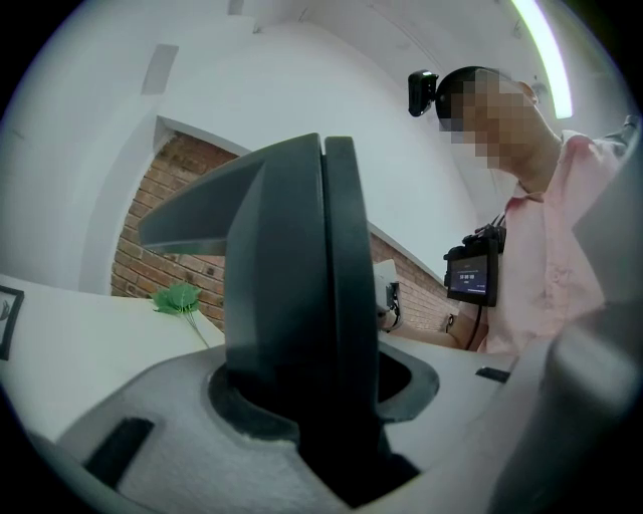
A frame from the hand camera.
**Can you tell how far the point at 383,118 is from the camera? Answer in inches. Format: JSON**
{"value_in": 32.6}

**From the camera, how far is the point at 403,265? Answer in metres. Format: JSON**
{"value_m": 1.152}

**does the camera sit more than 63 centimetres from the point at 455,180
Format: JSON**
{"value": true}

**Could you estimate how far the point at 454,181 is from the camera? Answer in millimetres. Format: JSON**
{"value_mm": 1443}

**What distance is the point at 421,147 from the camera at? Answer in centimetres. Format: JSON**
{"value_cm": 105.5}

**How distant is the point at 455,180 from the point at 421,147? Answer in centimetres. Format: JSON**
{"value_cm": 93.1}

